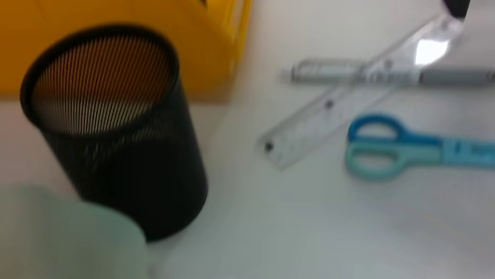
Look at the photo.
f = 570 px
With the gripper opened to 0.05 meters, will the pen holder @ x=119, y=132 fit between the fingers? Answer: no
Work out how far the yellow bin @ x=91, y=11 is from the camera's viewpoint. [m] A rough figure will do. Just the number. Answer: 0.36
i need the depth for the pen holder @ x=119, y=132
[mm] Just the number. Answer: 264
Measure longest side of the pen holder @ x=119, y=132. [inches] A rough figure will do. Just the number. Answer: 5
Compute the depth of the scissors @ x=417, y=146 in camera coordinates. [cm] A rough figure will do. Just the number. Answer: 34
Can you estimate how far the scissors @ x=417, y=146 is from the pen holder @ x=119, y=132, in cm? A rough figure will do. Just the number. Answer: 19
